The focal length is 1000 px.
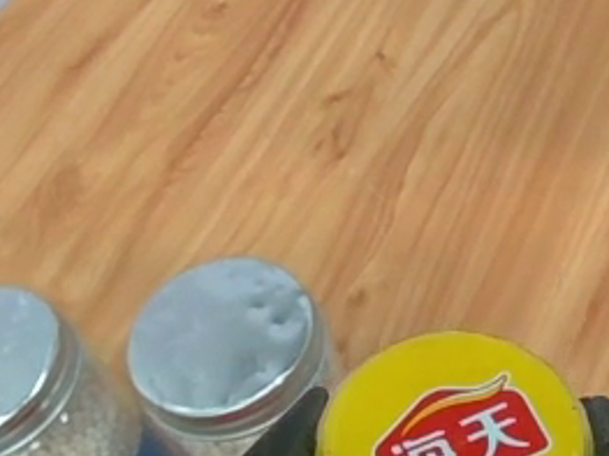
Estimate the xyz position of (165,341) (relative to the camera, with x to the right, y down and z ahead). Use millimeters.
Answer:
(-40, 34, 306)

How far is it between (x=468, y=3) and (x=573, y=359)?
258 mm

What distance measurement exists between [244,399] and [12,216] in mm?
331

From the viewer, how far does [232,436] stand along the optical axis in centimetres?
29.4

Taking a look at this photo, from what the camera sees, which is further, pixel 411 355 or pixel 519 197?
pixel 519 197

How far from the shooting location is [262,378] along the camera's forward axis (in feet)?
0.94

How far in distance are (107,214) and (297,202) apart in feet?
0.35

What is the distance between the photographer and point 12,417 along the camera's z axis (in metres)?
0.31

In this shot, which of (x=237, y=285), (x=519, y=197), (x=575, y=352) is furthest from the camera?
(x=519, y=197)

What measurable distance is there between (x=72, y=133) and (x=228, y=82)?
9.4 cm

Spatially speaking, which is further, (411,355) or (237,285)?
(237,285)

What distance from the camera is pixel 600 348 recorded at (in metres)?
0.43

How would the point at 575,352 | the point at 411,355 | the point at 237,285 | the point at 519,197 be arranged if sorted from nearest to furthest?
the point at 411,355
the point at 237,285
the point at 575,352
the point at 519,197

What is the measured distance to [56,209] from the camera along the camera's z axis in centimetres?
57.6

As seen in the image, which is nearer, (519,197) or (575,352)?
(575,352)

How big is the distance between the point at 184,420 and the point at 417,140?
0.28 meters

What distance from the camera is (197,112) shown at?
1.964 feet

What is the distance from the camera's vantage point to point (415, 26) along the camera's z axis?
60.1 centimetres

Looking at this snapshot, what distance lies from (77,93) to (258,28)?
115 millimetres

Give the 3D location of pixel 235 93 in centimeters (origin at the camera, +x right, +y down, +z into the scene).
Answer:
(-3.8, -7.7, 60.1)

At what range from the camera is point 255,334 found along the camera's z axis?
0.979 ft

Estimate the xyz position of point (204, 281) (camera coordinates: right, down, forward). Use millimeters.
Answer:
(-29, 17, 316)

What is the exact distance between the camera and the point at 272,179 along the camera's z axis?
1.807 feet
